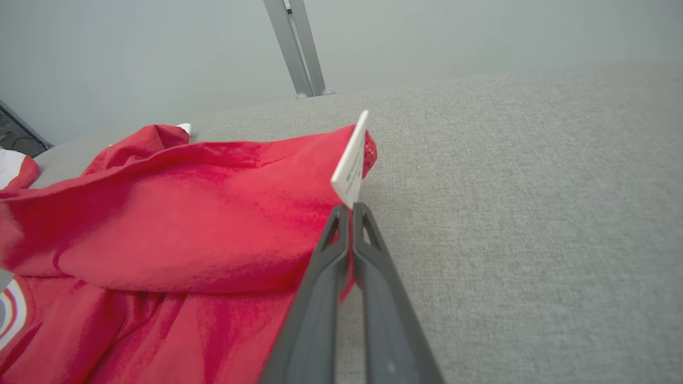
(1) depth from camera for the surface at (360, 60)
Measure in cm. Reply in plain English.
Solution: The camera sees the surface at (360, 60) at a depth of 58.3 centimetres.
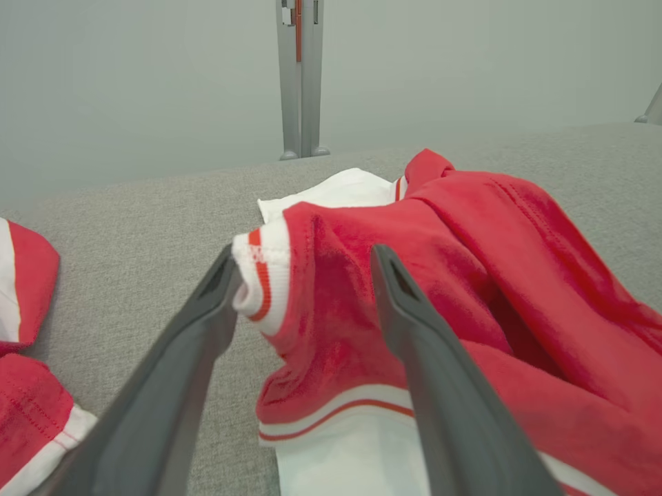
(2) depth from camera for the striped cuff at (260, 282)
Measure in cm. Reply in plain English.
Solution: The camera sees the striped cuff at (260, 282) at a depth of 9.0 centimetres.
